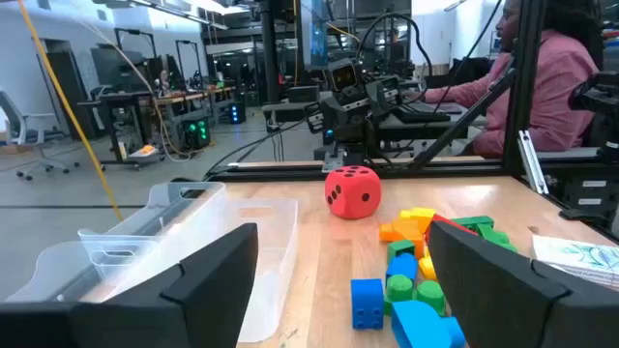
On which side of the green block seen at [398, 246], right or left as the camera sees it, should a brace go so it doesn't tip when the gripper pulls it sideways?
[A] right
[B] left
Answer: B
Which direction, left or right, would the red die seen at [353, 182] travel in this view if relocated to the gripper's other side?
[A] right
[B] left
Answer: B
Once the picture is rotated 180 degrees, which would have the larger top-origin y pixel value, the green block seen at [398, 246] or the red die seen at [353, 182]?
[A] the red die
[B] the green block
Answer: A
